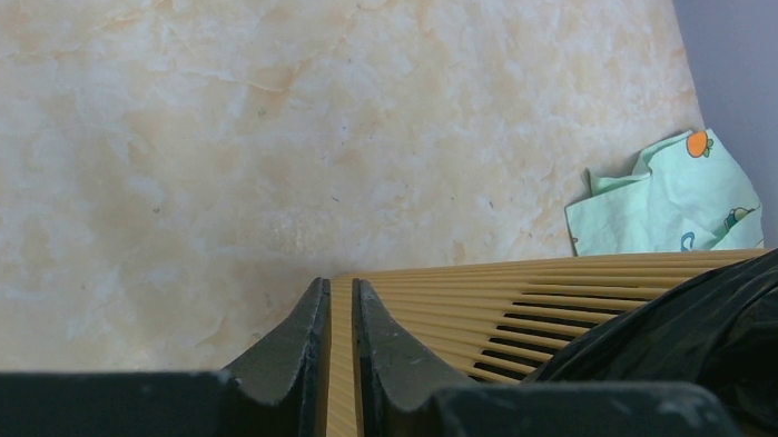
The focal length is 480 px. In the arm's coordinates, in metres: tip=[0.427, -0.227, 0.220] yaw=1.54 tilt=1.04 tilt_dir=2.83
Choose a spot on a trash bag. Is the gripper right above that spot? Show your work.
Trash bag: at (715, 337)
Where the gripper would land: (214, 285)
Error right in the picture ≈ 0.100 m
Error up in the picture ≈ -0.013 m
Picture right, in the arm's axes = (cos(yaw), sin(yaw)) = (cos(1.54), sin(1.54)) = (0.031, 1.000)
Picture up, in the arm's axes = (-sin(yaw), cos(yaw)) = (-1.000, 0.031)
Move = error right * picture right + error up * picture up = 0.100 * (0.031, 1.000) + (-0.013) * (-1.000, 0.031) = (0.016, 0.100) m
Goal = tip + move = (0.427, -0.227) + (0.016, 0.100) = (0.443, -0.127) m
Distance to move = sqrt(0.016^2 + 0.100^2) = 0.101 m
Lined up (within 0.02 m)? 0.101 >= 0.02, so no
